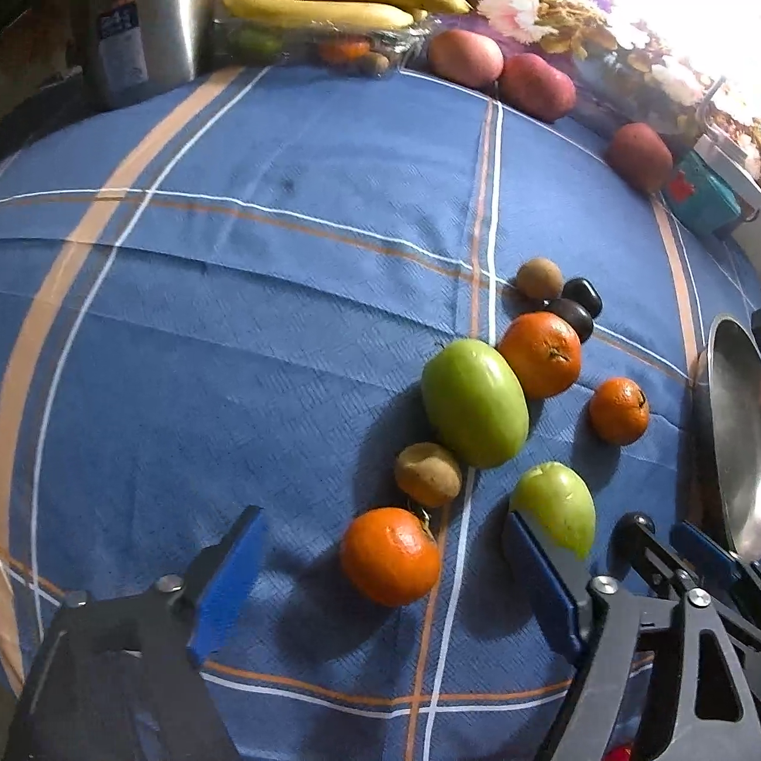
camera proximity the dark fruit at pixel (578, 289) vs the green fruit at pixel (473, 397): The green fruit.
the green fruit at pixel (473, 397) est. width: 36 millimetres.
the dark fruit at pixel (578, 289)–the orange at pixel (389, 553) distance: 167 millimetres.
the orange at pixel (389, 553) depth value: 108 millimetres.
